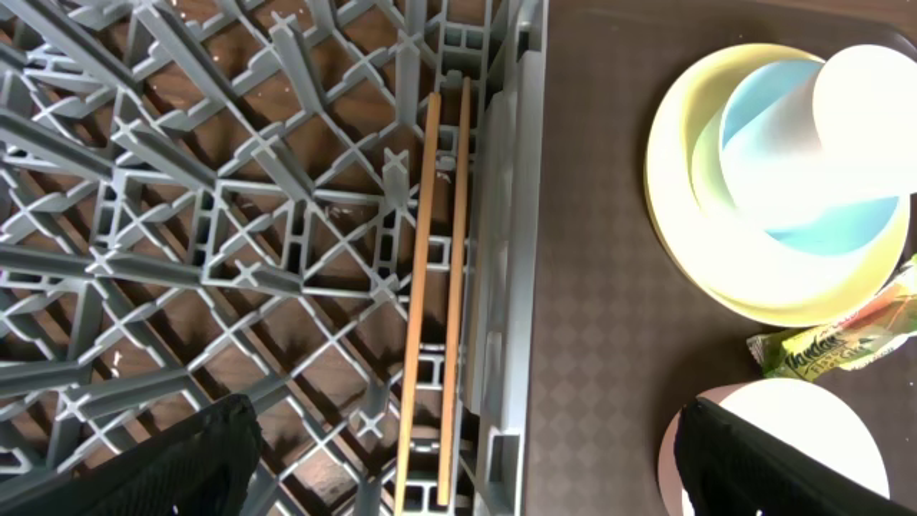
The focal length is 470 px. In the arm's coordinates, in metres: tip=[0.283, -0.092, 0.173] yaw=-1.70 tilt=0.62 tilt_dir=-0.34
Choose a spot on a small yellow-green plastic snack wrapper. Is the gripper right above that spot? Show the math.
Small yellow-green plastic snack wrapper: pixel (846, 344)
Going straight down, the gripper lands at: (415, 364)
Offset right in the image ≈ 0.272 m
Offset up in the image ≈ 0.012 m
Image right, in the arm's axes = (cos(yaw), sin(yaw)) = (cos(-1.70), sin(-1.70)) = (-0.129, -0.992)
Image up, in the arm's axes = (-sin(yaw), cos(yaw)) = (0.992, -0.129)
Move = offset right × image right + offset up × image up = 0.272 × (-0.129, -0.992) + 0.012 × (0.992, -0.129) = (-0.023, -0.271) m
Target = tip + move = (0.283, -0.092) + (-0.023, -0.271) = (0.260, -0.363) m
Length of the move = √((-0.023)² + (-0.271)²) = 0.272 m
Lined up (within 0.02 m)? 0.272 ≥ 0.02, so no
